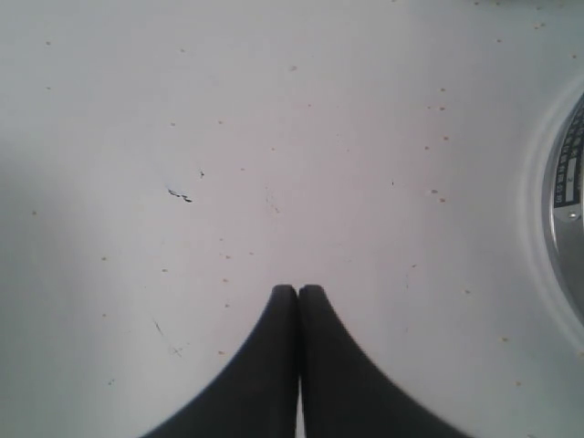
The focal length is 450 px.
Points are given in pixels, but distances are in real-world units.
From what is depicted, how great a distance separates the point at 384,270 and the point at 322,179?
58mm

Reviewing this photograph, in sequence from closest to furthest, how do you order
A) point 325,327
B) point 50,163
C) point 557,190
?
point 325,327, point 557,190, point 50,163

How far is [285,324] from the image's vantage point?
0.093 metres

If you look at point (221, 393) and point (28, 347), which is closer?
point (221, 393)

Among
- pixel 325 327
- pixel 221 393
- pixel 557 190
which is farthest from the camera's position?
pixel 557 190

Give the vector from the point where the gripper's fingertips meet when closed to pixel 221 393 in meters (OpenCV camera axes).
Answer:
(-0.012, -0.002, -0.050)

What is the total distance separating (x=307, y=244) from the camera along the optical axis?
239 millimetres

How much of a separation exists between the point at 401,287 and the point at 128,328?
143 millimetres

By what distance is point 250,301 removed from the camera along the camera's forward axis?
0.235 meters

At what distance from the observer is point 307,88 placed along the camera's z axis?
251mm

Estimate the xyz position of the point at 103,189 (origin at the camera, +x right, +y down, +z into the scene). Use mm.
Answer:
(-102, -5, 246)

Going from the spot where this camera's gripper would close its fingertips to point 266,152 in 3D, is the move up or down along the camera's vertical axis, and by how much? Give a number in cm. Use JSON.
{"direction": "up", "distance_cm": 5.7}

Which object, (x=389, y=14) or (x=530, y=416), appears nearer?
(x=530, y=416)

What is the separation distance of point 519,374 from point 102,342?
0.694 ft

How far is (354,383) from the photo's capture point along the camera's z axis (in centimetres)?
7.3

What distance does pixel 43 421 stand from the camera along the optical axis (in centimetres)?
22.9

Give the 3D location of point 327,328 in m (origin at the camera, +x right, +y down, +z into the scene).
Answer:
(0.007, 0.026, 0.091)

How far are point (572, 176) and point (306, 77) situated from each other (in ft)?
0.463

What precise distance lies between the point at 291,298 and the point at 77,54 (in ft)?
0.728

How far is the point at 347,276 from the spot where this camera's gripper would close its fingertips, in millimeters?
120

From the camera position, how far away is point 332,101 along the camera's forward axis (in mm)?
250

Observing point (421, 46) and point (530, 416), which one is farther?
point (421, 46)

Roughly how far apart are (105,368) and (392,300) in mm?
151

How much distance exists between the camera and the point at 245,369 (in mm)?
78

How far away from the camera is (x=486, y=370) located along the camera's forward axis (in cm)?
22.7

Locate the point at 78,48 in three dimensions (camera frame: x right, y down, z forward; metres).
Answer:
(-0.121, -0.086, 0.259)

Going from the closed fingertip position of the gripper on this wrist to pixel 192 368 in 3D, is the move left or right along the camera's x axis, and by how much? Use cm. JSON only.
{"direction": "left", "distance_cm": 5.2}
